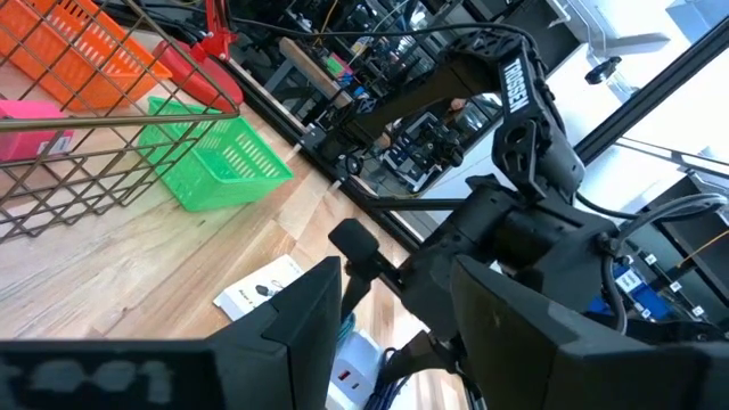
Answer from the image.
### Is it false that the pink cube at pixel (24, 144) sits left of the photo's centre?
no

### When adding a border on one side to centre the pink cube at pixel (24, 144), which side gets the border, left or right?
left

